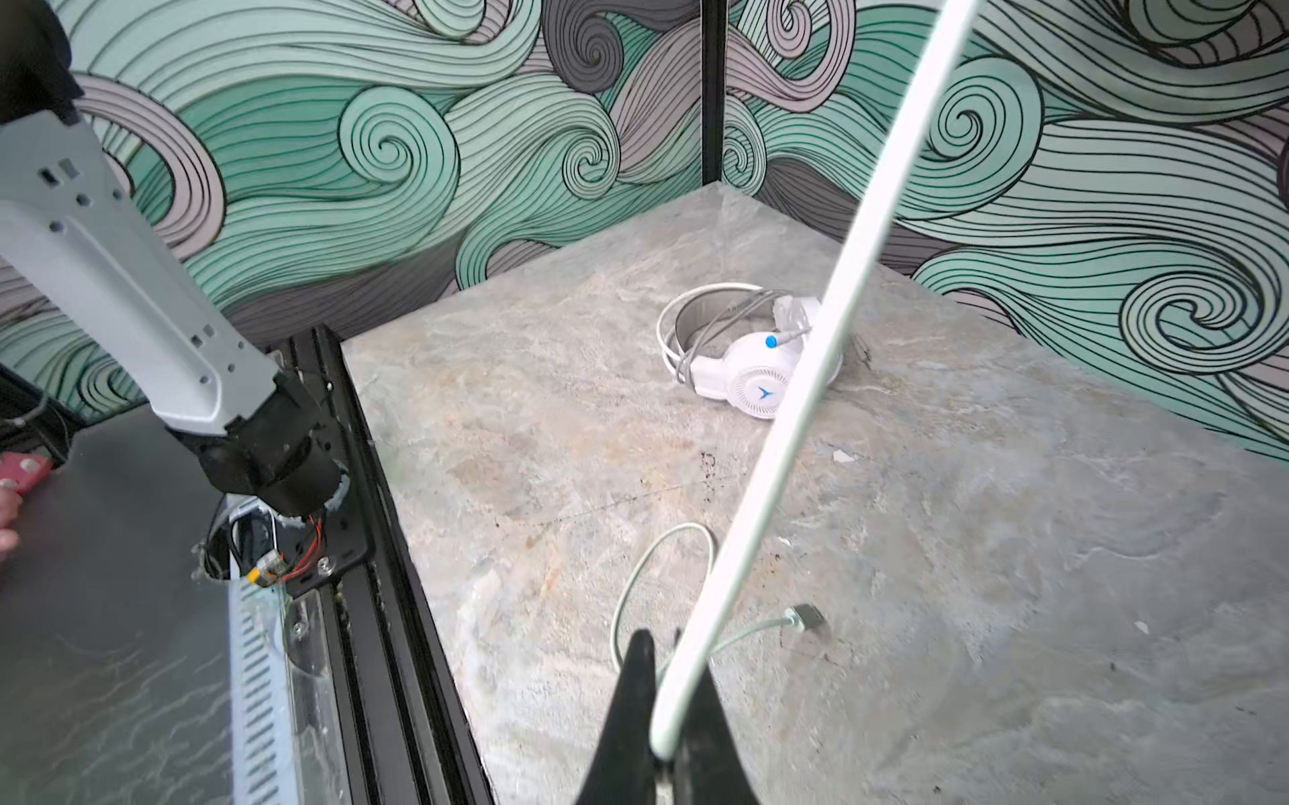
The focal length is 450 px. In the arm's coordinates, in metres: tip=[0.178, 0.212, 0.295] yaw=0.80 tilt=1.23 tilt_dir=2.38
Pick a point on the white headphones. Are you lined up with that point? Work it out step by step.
White headphones: pixel (745, 378)
Going straight down, the gripper lands at: (673, 793)
Error right in the picture ≈ 0.083 m
Error up in the picture ≈ 0.302 m
Picture right, in the arm's axes = (cos(yaw), sin(yaw)) = (cos(0.80), sin(0.80)) = (0.697, 0.717)
Picture up, in the arm's axes = (-sin(yaw), cos(yaw)) = (-0.717, 0.697)
Move = error right × picture right + error up × picture up = 0.083 × (0.697, 0.717) + 0.302 × (-0.717, 0.697) = (-0.159, 0.270) m
Target = tip + move = (0.178, 0.212) + (-0.159, 0.270) = (0.019, 0.482) m
Distance to move = √((-0.159)² + 0.270²) = 0.313 m
Lined up (within 0.02 m)? 0.313 ≥ 0.02, so no
